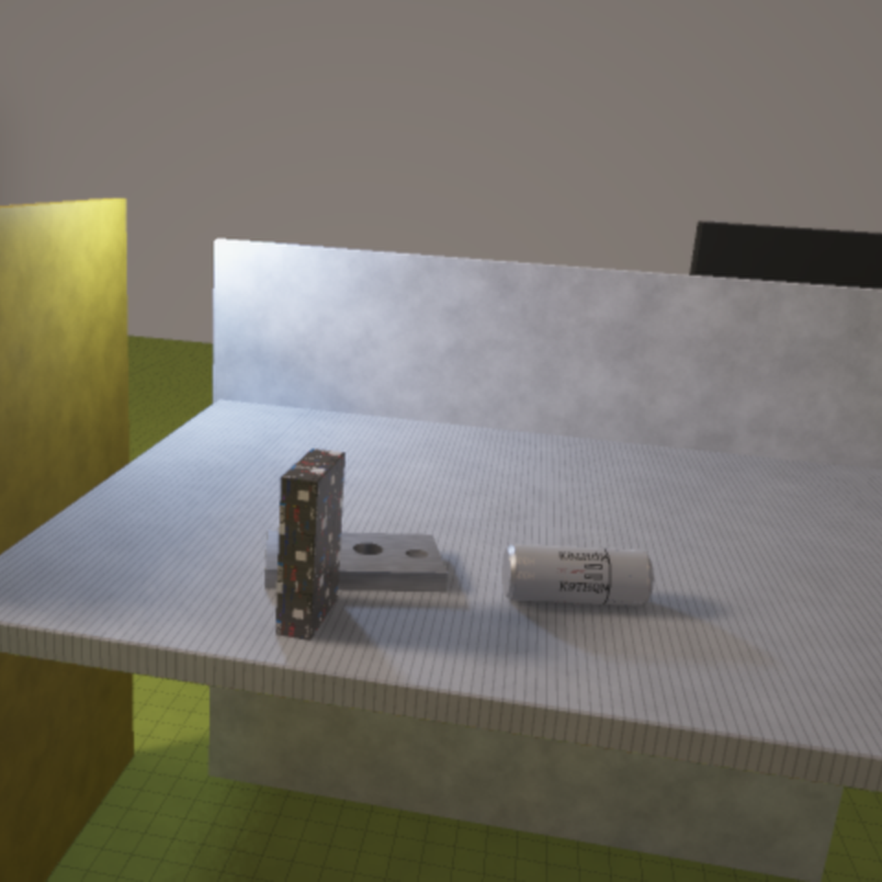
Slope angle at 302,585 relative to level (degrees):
90
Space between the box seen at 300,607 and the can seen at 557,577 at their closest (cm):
16
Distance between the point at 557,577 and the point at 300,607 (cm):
25
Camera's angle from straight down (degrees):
74
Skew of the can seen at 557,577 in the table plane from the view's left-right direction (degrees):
5
